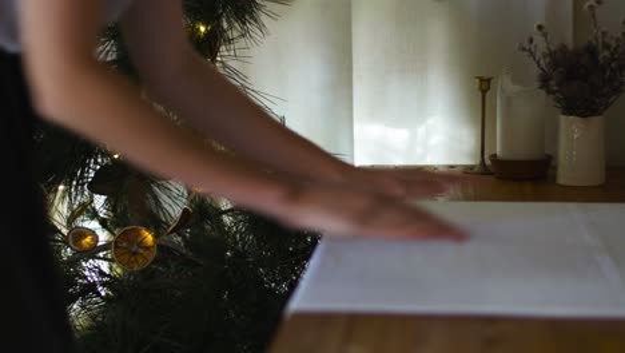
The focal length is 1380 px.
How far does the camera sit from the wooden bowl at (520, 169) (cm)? 252
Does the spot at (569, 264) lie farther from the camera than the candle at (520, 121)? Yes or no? no
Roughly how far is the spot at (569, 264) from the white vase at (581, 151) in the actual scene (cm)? 79
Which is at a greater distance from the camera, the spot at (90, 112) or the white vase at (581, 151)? white vase at (581, 151)
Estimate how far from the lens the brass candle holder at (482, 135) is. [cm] 260
